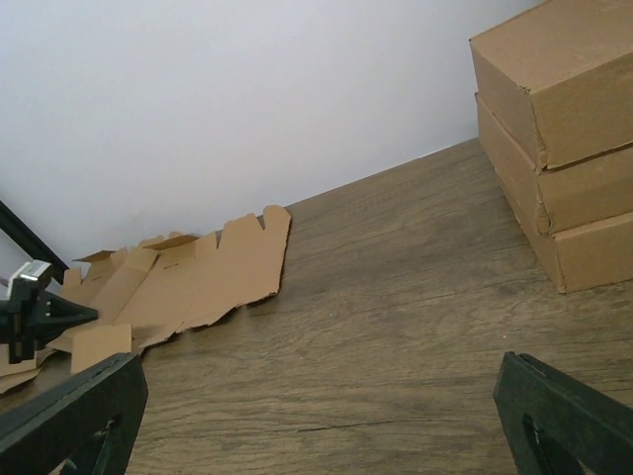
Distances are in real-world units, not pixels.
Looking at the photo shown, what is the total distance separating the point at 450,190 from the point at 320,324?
0.737 ft

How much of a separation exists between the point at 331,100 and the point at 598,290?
1.387ft

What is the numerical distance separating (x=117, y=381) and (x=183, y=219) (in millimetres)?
701

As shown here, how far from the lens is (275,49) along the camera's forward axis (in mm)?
541

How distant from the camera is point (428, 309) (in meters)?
0.328

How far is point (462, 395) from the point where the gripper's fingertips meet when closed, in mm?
200

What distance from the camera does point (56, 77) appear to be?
0.623 meters

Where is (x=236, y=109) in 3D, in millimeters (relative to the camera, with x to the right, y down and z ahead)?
(-122, -200, 602)

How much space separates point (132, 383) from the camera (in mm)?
90

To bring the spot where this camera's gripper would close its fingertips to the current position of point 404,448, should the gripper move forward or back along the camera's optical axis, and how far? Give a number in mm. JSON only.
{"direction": "forward", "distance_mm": 150}

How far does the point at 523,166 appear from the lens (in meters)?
0.260

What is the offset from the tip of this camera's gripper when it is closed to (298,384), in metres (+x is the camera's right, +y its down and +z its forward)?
(-0.016, 0.091, 0.235)

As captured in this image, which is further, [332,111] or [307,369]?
[332,111]

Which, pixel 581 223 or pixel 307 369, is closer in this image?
pixel 581 223

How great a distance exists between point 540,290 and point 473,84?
344mm

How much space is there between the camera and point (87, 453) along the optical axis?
0.262 ft

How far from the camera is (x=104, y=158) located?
2.293ft

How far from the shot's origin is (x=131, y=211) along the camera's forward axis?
2.494ft

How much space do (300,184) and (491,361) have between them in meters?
0.458

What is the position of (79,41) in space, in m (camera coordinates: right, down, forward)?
(-0.358, -0.299, 0.581)

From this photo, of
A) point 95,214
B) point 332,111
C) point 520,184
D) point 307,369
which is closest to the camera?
point 520,184

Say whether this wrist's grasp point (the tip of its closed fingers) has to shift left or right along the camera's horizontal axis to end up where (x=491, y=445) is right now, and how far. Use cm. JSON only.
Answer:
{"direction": "right", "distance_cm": 10.1}

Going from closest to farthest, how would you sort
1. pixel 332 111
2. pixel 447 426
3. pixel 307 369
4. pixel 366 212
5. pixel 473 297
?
pixel 447 426
pixel 473 297
pixel 307 369
pixel 366 212
pixel 332 111

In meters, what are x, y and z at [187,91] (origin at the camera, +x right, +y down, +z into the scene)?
(-0.199, -0.228, 0.599)

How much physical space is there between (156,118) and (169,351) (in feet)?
1.264

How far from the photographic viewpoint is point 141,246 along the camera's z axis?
718 millimetres

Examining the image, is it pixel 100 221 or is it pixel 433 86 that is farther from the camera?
pixel 100 221
